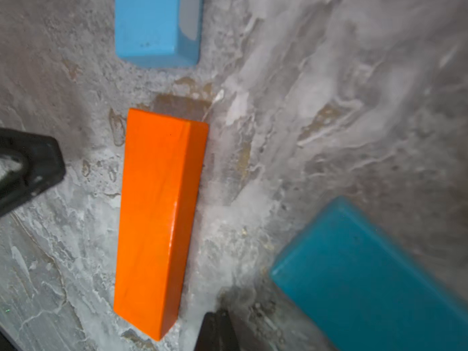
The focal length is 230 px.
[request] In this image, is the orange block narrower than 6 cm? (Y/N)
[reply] Y
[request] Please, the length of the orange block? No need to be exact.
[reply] 9 cm
